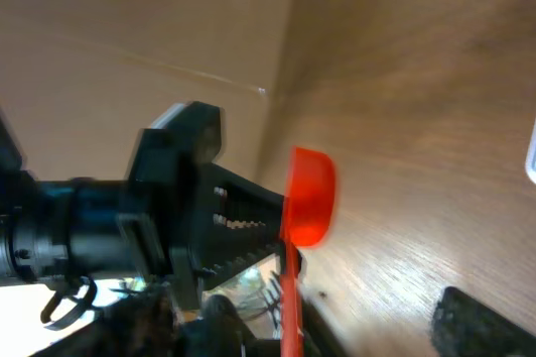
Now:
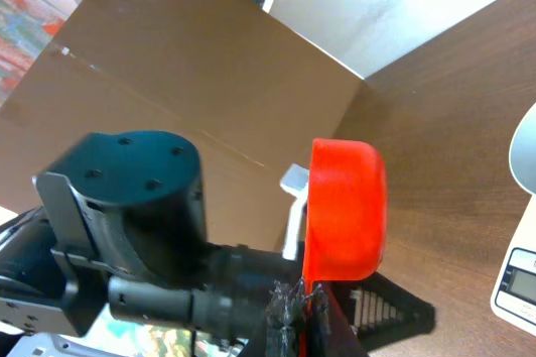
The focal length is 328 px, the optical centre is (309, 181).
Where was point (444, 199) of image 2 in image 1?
[437, 42]
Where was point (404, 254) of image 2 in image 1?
[394, 134]
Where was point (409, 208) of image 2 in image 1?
[392, 71]
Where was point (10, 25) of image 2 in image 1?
out of view
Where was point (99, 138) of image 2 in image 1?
moved
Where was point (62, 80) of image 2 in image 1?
out of view
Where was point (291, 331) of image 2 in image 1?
on the gripper
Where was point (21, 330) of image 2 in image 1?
out of view
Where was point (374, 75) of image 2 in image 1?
out of view
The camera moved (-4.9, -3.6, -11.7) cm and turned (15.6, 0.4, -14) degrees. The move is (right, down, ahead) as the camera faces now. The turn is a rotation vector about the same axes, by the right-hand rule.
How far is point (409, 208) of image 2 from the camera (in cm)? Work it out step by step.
In image 1: (392, 71)
Lens distortion: small
With the camera's turn undone = (392, 71) rotated by (-15.6, -0.4, 14) degrees = (399, 185)
Disparity in y = 185 − 208 = -23 px
Pixels from centre = 185 − 181 = 4 px
Depth = (focal length × move down − pixels from centre × move ahead) ÷ disparity = (328 × (-3.6) − 4 × (-11.7)) ÷ (-23) = (-1180.8 − (-46.8)) ÷ (-23) = -1134 ÷ (-23) = 49.3 cm
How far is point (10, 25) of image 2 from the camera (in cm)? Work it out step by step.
In image 1: out of view, so can't triangulate
Estimated depth ≈ 200.3 cm
